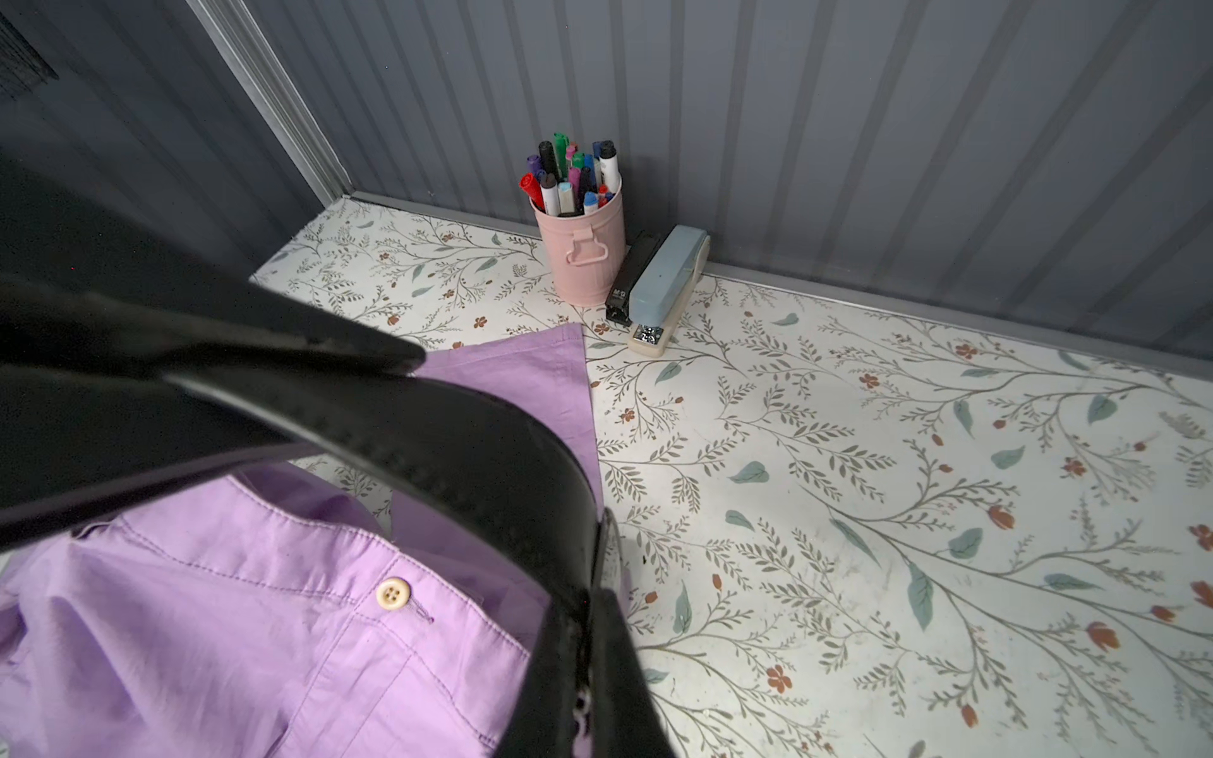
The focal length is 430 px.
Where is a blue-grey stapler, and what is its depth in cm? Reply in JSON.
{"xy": [667, 282], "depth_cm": 40.8}
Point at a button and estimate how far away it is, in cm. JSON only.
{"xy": [393, 593], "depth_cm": 21.4}
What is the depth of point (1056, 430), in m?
0.340
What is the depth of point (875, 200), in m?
0.394
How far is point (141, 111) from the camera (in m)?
0.525
